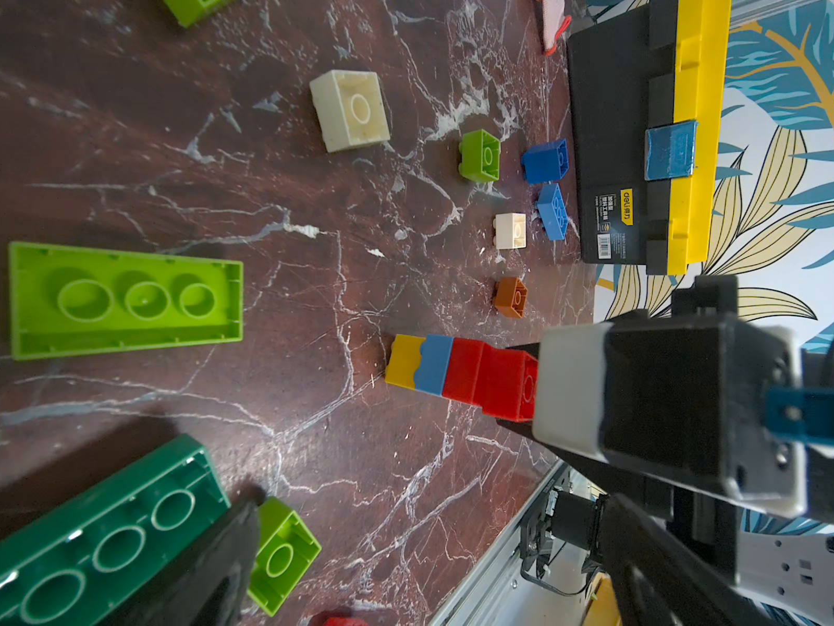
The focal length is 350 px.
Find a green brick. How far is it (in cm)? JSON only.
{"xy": [93, 301], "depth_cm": 11.6}
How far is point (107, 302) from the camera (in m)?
0.117
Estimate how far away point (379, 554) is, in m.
0.250
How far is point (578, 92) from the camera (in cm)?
51.6
